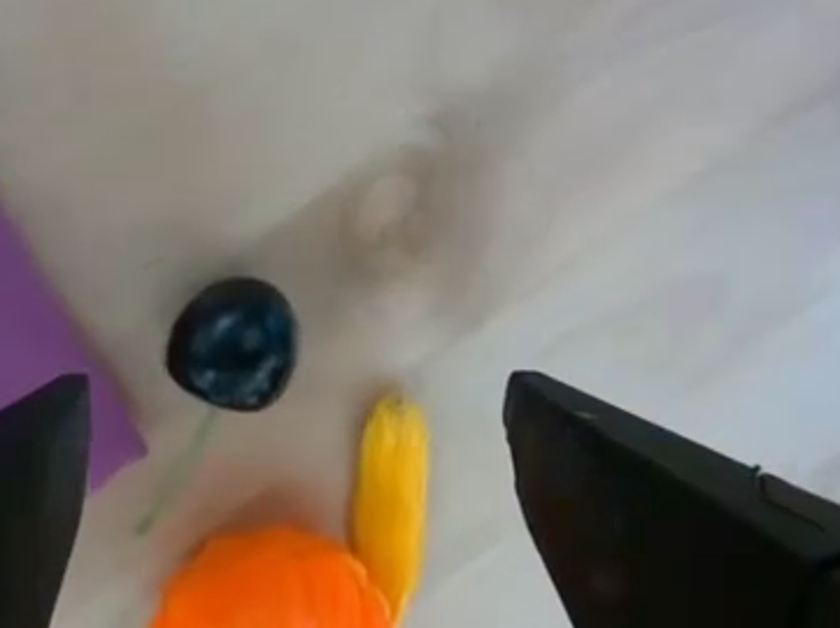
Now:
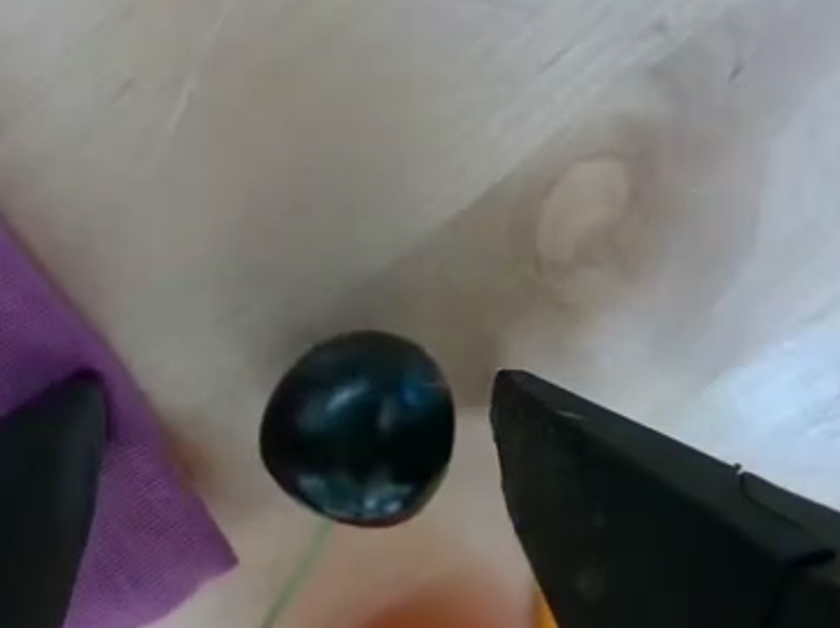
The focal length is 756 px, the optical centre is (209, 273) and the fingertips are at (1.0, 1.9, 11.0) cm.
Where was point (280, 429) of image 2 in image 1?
[180, 346]
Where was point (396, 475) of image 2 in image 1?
[261, 375]
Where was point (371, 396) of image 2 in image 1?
[242, 323]
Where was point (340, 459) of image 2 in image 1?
[222, 365]
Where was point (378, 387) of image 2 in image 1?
[248, 316]
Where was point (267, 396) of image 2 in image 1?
[171, 322]
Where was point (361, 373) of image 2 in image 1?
[237, 306]
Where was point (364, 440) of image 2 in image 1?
[238, 353]
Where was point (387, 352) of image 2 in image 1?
[256, 292]
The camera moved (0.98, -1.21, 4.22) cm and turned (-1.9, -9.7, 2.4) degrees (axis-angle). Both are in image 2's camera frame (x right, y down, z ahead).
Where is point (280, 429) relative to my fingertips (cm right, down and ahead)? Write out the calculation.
Match in image 1: (180, 346)
Lens distortion: small
Corrected for the turn = (180, 346) rotated by (1.9, 9.7, -2.4) degrees = (311, 320)
Disparity in y = 320 − 429 = -109 px
Pixels from centre = 320 − 273 = 47 px
Depth = (focal length × move down − pixels from centre × move ahead) ÷ disparity = (756 × (-1.21) − 47 × 4.22) ÷ (-109) = (-914.76 − 198.34) ÷ (-109) = -1113.1 ÷ (-109) = 10.2 cm
Right of the camera = (x − centre x) × depth ÷ focal length = (280 − 209) × 10.2 ÷ 756 = 1.0 cm
Down from the camera = (y − centre y) × depth ÷ focal length = (429 − 273) × 10.2 ÷ 756 = 2.1 cm
Offset = (right, down, depth) − fingertips = (1.0, 2.1, 10.2) − (1.0, 1.9, 11.0) = (0.0, 0.2, -0.8) cm
Would closing now pinch that exact spot? yes
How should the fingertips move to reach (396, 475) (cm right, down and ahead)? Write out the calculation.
Match in image 1: (261, 375)
Lens distortion: small
Corrected for the turn = (261, 375) rotated by (1.9, 9.7, -2.4) degrees = (396, 347)
Disparity in y = 347 − 475 = -128 px
Pixels from centre = 347 − 273 = 74 px
Depth = (focal length × move down − pixels from centre × move ahead) ÷ disparity = (756 × (-1.21) − 74 × 4.22) ÷ (-128) = (-914.76 − 312.28) ÷ (-128) = -1227.04 ÷ (-128) = 9.6 cm
Right of the camera = (x − centre x) × depth ÷ focal length = (396 − 209) × 9.6 ÷ 756 = 2.4 cm
Down from the camera = (y − centre y) × depth ÷ focal length = (475 − 273) × 9.6 ÷ 756 = 2.6 cm
Offset = (right, down, depth) − fingertips = (2.4, 2.6, 9.6) − (1.0, 1.9, 11.0) = (1.4, 0.7, -1.4) cm
Would closing now pinch that exact spot? yes
